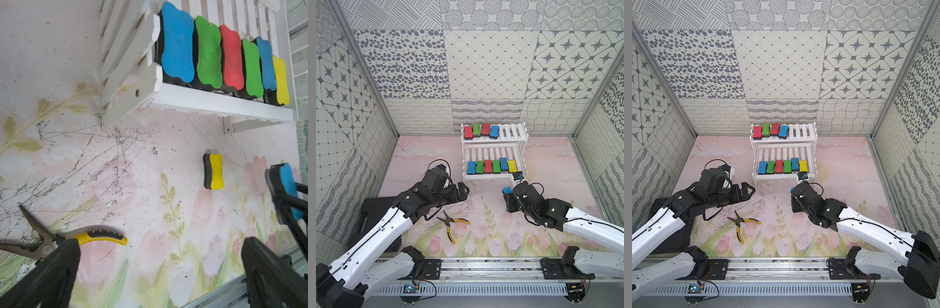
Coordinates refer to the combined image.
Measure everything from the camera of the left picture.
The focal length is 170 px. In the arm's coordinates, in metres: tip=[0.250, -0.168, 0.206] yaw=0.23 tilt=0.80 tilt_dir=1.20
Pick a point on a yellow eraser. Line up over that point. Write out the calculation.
Yellow eraser: pixel (215, 172)
Going straight down, the gripper lands at: (96, 206)
Offset right in the image ≈ 0.230 m
Offset up in the image ≈ 0.049 m
Image right, in the arm's axes = (cos(yaw), sin(yaw)) = (cos(0.23), sin(0.23)) = (0.974, 0.228)
Image up, in the arm's axes = (-sin(yaw), cos(yaw)) = (-0.228, 0.974)
Move = offset right × image right + offset up × image up = 0.230 × (0.974, 0.228) + 0.049 × (-0.228, 0.974) = (0.213, 0.100) m
Target = tip + move = (0.250, -0.168) + (0.213, 0.100) = (0.463, -0.068) m
Length of the move = √(0.213² + 0.100²) = 0.235 m
Already lined up (within 0.02 m)? 0.235 ≥ 0.02, so no
